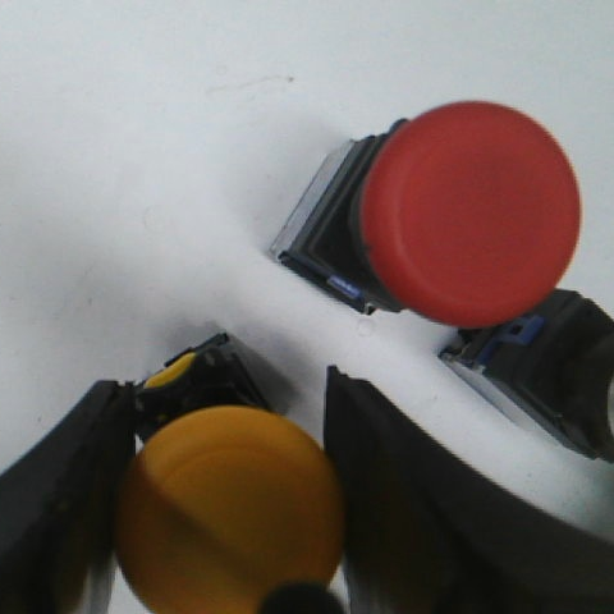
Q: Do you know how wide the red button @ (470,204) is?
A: ~3.8 cm
